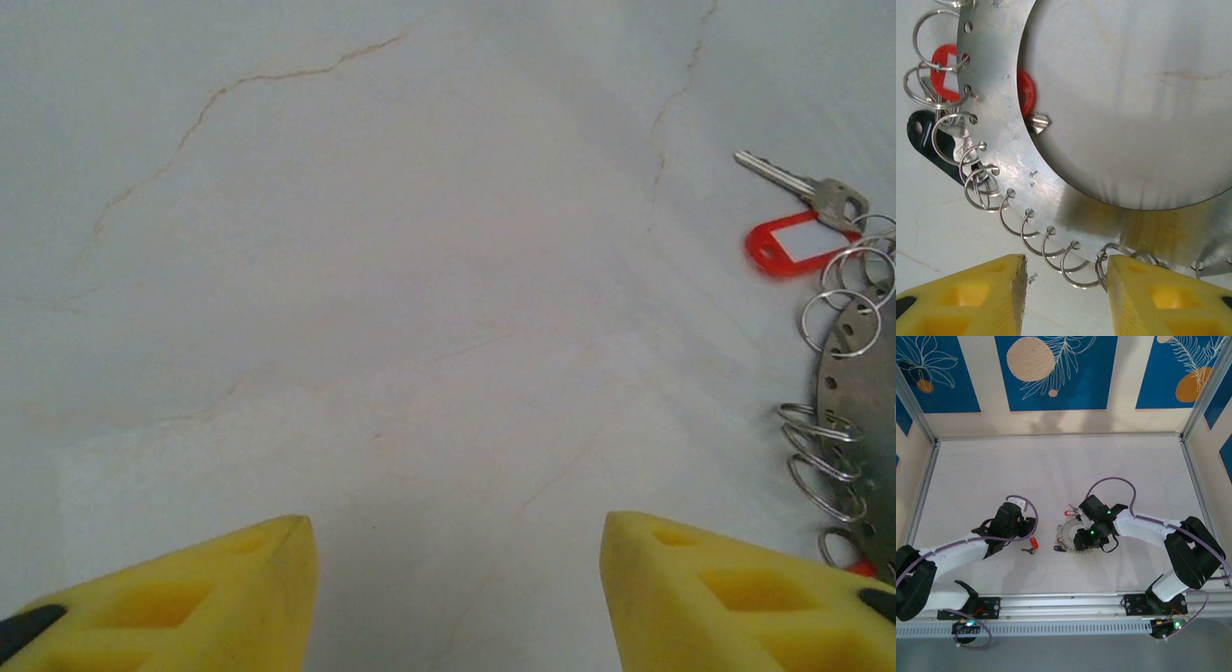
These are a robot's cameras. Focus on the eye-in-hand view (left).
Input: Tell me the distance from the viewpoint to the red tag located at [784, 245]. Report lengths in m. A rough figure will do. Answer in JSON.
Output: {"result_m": 0.19}
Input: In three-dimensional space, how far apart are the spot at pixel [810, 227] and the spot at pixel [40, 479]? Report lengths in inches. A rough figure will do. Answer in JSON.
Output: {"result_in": 10}
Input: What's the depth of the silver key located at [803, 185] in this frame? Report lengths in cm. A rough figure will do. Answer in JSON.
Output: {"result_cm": 21}
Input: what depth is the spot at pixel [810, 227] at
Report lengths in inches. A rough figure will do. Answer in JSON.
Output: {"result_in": 8}
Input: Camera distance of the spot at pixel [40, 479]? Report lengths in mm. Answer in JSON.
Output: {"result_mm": 139}
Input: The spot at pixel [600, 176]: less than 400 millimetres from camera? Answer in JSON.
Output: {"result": true}
